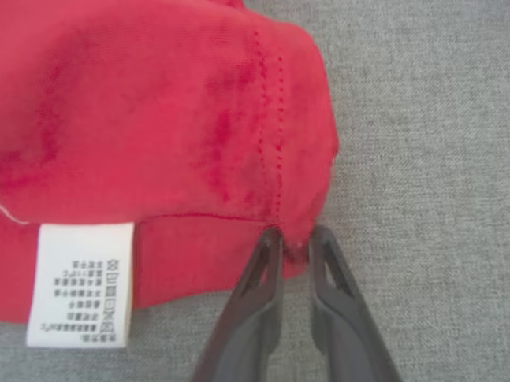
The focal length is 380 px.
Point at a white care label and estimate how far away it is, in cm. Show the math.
Location: (80, 283)
Endpoints: (78, 348), (81, 225)
Apparent span = √((81 - 78)² + (348 - 225)²) = 123 px
True span ≈ 3.3 cm
Distance from the camera = focal length · true span / apparent span = 380 · 3.3 / 123 = 10.2 cm
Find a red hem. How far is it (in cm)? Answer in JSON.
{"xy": [284, 150], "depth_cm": 10.1}
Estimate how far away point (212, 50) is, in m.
0.10
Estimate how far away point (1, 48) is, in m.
0.09
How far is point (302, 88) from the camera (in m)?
0.10
